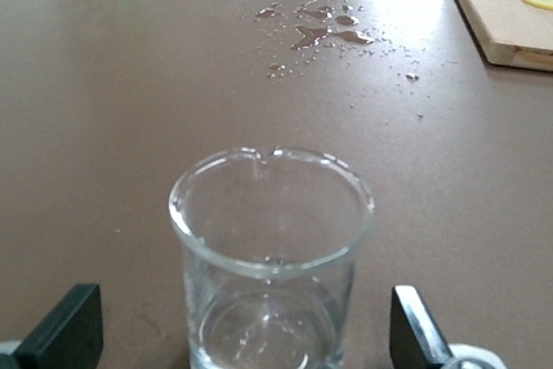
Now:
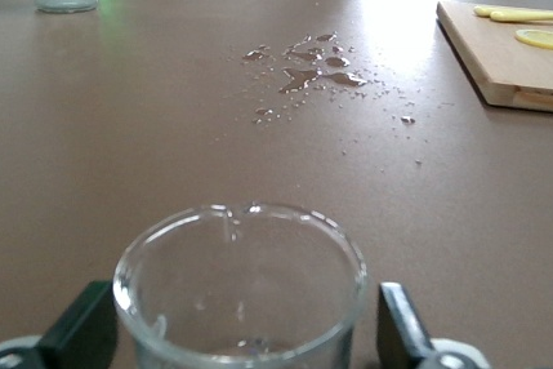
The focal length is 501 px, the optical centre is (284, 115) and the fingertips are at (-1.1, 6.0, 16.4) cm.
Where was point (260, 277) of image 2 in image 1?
[282, 210]
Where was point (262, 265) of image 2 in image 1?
[284, 199]
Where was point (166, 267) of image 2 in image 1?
[207, 198]
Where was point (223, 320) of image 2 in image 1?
[252, 243]
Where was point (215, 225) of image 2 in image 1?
[246, 164]
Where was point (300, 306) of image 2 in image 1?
[316, 234]
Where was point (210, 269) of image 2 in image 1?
[241, 201]
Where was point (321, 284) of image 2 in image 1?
[334, 216]
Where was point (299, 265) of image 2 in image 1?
[312, 198]
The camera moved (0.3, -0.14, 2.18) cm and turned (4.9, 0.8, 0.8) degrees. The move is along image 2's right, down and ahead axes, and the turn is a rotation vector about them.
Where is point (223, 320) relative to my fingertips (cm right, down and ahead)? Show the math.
In image 1: (252, 243)
Lens distortion: small
Without the rotation = (252, 243) rotated by (-4.9, -0.8, -0.8) degrees = (246, 290)
Parallax in y = 290 − 320 = -30 px
Pixels from centre = 290 − 115 = 175 px
Depth = (focal length × move down − pixels from centre × move ahead) ÷ parallax = (501 × (-0.14) − 175 × 2.18) ÷ (-30) = (-70.14 − 381.5) ÷ (-30) = -451.64 ÷ (-30) = 15.1 cm
Right of the camera = (x − centre x) × depth ÷ focal length = (223 − 284) × 15.1 ÷ 501 = -1.8 cm
Down from the camera = (y − centre y) × depth ÷ focal length = (320 − 115) × 15.1 ÷ 501 = 6.2 cm
From the fingertips = (right, down, depth) − fingertips = (-1.8, 6.2, 15.1) − (-1.1, 6.0, 16.4) = (-0.7, 0.2, -1.3) cm
Would the fingertips close on that exact spot? yes
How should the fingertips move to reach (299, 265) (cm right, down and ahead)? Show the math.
In image 1: (312, 198)
Lens distortion: small
Without the rotation = (312, 198) rotated by (-4.9, -0.8, -0.8) degrees = (307, 242)
Parallax in y = 242 − 265 = -23 px
Pixels from centre = 242 − 115 = 127 px
Depth = (focal length × move down − pixels from centre × move ahead) ÷ parallax = (501 × (-0.14) − 127 × 2.18) ÷ (-23) = (-70.14 − 276.86) ÷ (-23) = -347 ÷ (-23) = 15.1 cm
Right of the camera = (x − centre x) × depth ÷ focal length = (299 − 284) × 15.1 ÷ 501 = 0.5 cm
Down from the camera = (y − centre y) × depth ÷ focal length = (265 − 115) × 15.1 ÷ 501 = 4.5 cm
From the fingertips = (right, down, depth) − fingertips = (0.5, 4.5, 15.1) − (-1.1, 6.0, 16.4) = (1.6, -1.5, -1.3) cm
Would the fingertips close on that exact spot? maybe
